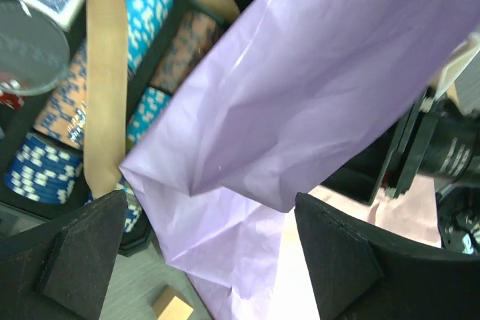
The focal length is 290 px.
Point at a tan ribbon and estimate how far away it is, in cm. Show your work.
Location: (107, 23)
Edges: (87, 98), (125, 99)
Apparent size = √((125 − 87)² + (99 − 98)²) = 38 px
Actual size ≈ 2.4 cm
Depth = focal length × actual size / apparent size = 290 × 2.4 / 38 = 18.3 cm
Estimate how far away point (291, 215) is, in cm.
33.2
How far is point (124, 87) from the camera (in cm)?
19.6
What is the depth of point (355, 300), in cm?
8.6
